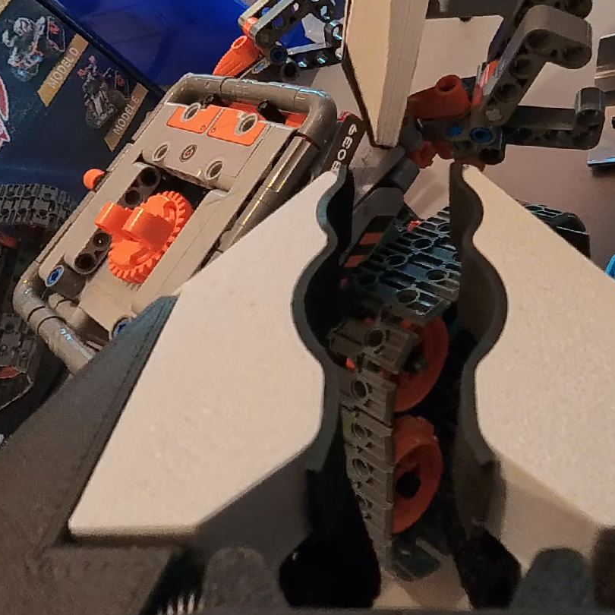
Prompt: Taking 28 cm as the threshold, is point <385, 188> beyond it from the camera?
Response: No.

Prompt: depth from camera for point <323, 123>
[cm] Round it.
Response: 16 cm.

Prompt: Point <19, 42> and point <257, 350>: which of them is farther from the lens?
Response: Point <19, 42>.

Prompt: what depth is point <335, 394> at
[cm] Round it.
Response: 8 cm.

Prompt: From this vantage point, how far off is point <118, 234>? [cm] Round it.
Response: 19 cm.

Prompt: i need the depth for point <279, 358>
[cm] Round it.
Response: 9 cm.

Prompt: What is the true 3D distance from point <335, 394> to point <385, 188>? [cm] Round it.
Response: 9 cm.

